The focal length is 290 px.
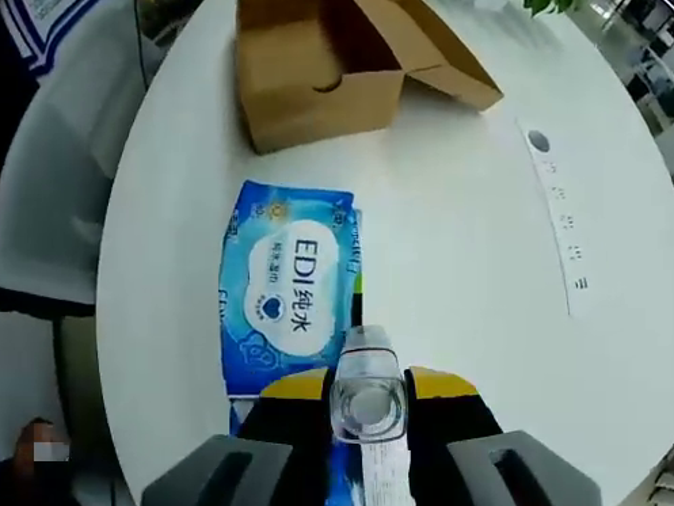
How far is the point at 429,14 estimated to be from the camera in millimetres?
330

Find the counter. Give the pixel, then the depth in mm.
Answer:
(476, 263), 268 mm

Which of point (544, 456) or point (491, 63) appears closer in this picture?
point (544, 456)

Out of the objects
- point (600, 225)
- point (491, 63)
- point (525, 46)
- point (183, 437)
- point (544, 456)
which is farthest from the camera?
point (525, 46)

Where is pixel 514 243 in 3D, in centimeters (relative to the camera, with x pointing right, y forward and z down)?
(19.7, 27.4, -1.0)

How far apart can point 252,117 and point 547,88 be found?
1.651ft

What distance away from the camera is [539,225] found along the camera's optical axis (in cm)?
28.0

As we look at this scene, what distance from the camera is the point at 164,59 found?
0.356 meters

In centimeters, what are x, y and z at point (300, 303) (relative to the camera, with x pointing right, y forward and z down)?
(-2.9, 22.3, 3.9)

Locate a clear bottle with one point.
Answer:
[368, 400]

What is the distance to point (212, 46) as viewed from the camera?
357 millimetres

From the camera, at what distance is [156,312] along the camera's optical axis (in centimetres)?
25.2

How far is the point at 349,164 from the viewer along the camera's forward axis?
0.294 meters

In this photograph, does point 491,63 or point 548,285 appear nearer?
point 548,285

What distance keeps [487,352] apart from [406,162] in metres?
0.220

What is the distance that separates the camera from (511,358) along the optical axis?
0.243 m

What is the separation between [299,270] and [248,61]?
324mm

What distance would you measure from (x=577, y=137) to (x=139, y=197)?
65.5 centimetres

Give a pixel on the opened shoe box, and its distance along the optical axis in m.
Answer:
[307, 53], 0.340 m

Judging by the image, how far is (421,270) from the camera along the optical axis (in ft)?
0.873
